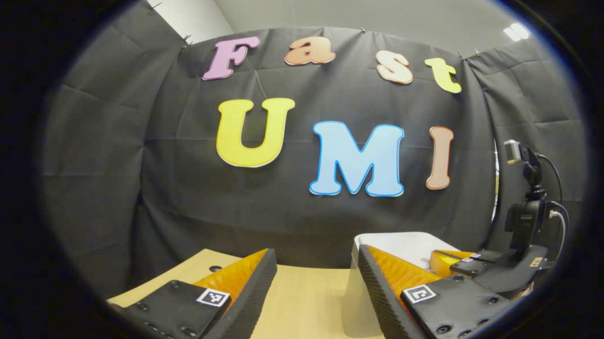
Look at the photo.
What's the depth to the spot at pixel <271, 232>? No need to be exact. Somewhere near 30 in.
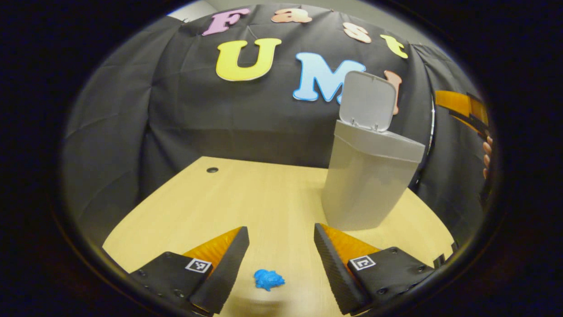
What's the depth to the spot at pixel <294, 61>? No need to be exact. Somewhere near 24 in.
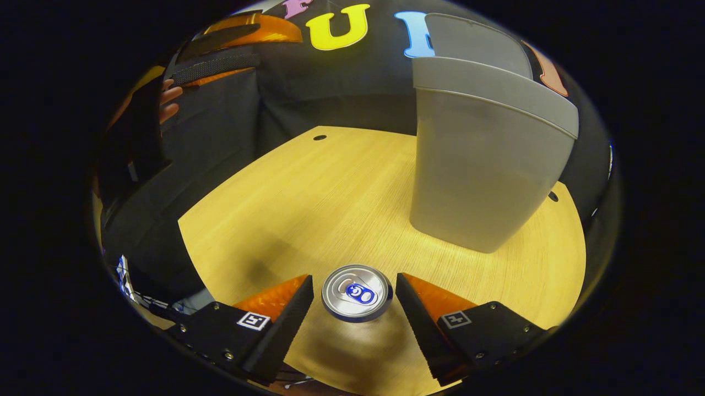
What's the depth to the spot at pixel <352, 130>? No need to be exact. Somewhere near 26 in.
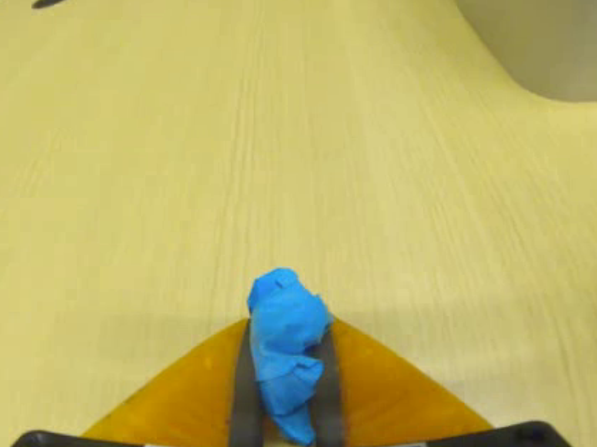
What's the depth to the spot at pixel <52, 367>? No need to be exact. Somewhere near 7 in.
